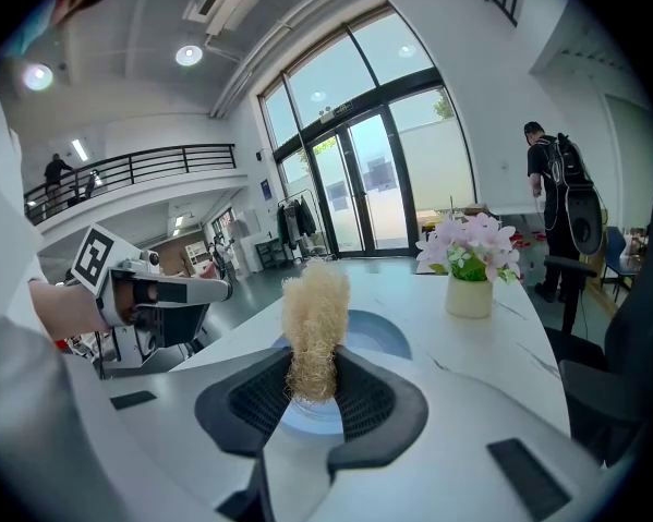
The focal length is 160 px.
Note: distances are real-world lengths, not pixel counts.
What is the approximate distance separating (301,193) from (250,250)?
6.854ft

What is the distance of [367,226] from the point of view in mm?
2914

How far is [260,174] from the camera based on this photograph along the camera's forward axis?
140.17 inches

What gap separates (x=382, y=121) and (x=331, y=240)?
234.1cm

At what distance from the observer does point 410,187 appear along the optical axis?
2263 millimetres

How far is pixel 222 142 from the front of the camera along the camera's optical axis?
351.1cm

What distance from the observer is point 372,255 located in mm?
3071

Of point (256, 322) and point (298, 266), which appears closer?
point (256, 322)

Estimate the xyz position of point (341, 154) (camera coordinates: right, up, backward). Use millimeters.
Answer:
(293, 1908, -2661)

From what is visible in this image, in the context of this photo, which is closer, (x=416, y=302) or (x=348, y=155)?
(x=416, y=302)

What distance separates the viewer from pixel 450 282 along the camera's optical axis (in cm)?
29.9

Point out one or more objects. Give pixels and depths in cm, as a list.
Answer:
- blue plate [382,335]: 30.0 cm

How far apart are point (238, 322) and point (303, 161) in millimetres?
3260

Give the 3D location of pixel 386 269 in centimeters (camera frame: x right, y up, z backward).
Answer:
(91.6, -13.0, -244.9)

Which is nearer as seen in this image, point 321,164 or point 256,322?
point 256,322

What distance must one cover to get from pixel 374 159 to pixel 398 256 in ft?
5.502

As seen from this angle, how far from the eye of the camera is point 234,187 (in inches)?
150.05

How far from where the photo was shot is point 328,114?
2408mm
